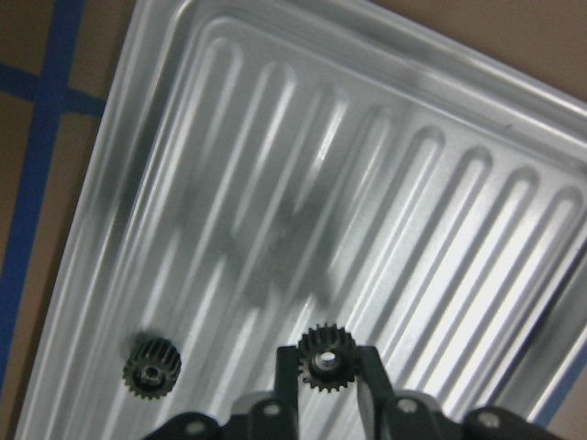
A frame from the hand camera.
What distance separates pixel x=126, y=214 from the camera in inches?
6.5
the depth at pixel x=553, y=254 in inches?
6.8
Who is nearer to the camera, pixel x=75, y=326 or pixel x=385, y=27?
pixel x=385, y=27
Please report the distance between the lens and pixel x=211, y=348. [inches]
7.1
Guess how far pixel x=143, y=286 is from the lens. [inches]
6.8
